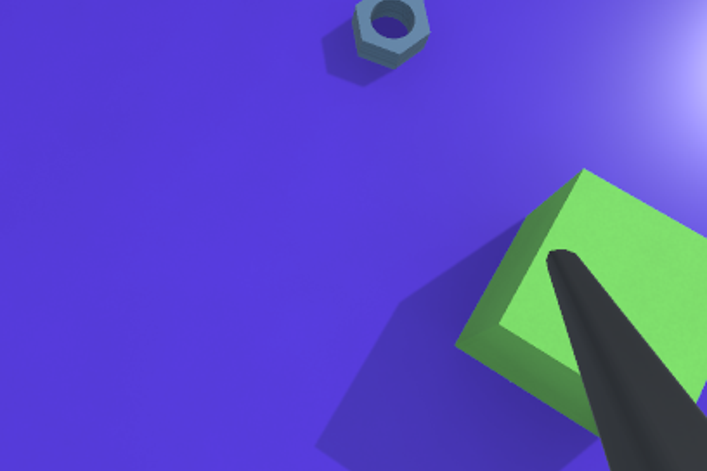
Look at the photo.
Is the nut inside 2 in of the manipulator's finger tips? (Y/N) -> N
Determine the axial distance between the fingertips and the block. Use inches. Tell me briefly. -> The approach depth from the fingertips to the block is about 0.7 in.
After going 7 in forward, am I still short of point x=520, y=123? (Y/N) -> N
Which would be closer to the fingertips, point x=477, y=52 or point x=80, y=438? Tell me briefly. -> Given point x=477, y=52 and point x=80, y=438, the closer one to the gripper is point x=80, y=438.
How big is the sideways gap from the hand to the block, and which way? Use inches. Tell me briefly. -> The left/right gap between the gripper fingers and the block measures 3.2 in right.
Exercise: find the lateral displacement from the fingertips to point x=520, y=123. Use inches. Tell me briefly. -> Lining my fingers up with point x=520, y=123 takes a sideways move of 3.0 in right.
